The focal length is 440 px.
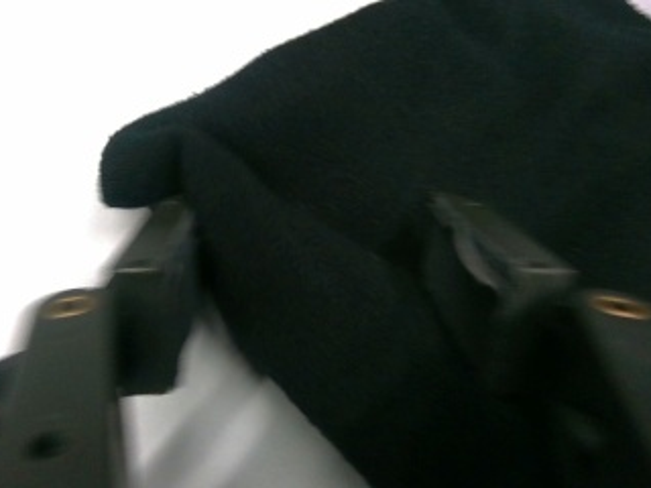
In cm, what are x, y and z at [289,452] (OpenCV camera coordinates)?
(-0.7, 4.3, 9.0)

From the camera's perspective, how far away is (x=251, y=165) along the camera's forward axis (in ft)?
0.33

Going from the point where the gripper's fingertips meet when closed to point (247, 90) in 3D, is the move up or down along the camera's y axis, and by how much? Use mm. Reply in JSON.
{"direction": "up", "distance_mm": 33}

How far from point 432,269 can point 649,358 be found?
0.142 feet

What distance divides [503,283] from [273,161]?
0.06m

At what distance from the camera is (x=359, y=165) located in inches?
4.37

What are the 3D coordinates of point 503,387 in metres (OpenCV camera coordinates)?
(0.032, 0.026, 0.083)

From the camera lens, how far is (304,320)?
0.09 meters

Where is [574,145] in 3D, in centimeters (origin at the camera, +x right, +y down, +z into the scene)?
(7.3, -2.9, 13.7)

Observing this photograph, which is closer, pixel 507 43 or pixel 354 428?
pixel 354 428

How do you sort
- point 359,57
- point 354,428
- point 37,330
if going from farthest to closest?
point 359,57 → point 354,428 → point 37,330

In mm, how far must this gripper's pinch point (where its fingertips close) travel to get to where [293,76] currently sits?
38

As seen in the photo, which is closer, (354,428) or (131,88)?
(354,428)

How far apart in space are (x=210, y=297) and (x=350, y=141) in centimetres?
5.3

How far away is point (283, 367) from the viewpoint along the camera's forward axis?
8.5cm

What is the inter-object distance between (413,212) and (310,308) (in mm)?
38

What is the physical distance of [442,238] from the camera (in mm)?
98

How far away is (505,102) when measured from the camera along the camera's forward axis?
0.459ft

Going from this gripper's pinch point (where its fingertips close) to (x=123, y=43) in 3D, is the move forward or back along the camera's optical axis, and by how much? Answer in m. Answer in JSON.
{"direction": "forward", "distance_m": 0.035}

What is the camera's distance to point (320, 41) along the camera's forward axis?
0.12 metres

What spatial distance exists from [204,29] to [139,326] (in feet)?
0.39

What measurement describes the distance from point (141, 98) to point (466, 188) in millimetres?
101

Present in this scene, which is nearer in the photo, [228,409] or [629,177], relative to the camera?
[228,409]

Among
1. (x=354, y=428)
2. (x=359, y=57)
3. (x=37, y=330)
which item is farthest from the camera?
(x=359, y=57)

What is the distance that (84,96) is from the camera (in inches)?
5.17

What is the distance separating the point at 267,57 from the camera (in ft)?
0.37

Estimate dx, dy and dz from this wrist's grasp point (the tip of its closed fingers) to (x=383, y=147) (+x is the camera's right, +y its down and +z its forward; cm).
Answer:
(2.0, -2.1, 0.9)
